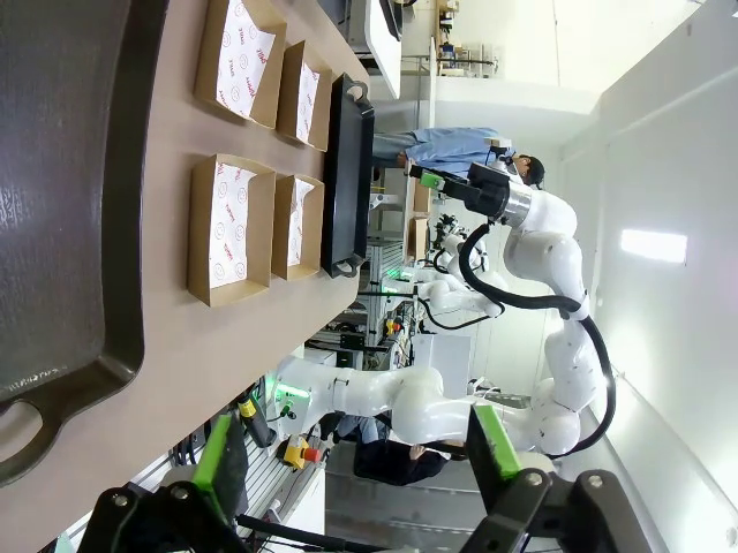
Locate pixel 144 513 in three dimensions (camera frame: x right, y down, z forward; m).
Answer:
(-0.057, 0.059, 0.085)

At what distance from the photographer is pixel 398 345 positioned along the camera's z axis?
2.933 m

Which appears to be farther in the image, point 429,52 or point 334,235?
point 429,52

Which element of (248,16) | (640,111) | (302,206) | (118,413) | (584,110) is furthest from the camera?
(584,110)

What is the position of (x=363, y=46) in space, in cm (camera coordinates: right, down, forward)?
(-1.4, -74.3, 117.6)

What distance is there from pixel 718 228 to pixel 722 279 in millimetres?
292

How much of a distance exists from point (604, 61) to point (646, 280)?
2.427m

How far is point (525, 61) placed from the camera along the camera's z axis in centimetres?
406.5

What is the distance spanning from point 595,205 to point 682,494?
116.51 inches

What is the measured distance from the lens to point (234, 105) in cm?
41.5

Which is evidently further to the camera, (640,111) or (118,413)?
(640,111)

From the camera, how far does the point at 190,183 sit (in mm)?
362

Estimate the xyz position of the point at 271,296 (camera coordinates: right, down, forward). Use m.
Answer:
(-0.133, 0.020, 0.567)

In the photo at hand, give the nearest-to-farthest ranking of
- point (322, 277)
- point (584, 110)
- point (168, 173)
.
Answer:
point (168, 173) < point (322, 277) < point (584, 110)

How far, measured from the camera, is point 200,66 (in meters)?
0.339

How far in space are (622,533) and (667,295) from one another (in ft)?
10.097

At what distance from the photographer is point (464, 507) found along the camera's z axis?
3538 millimetres

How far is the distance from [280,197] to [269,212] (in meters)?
0.056

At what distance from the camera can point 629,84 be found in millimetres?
2821

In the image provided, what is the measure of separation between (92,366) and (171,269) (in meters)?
0.123

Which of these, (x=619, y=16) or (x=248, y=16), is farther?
(x=619, y=16)

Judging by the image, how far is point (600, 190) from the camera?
3.675 metres

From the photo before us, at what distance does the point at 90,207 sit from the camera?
242mm
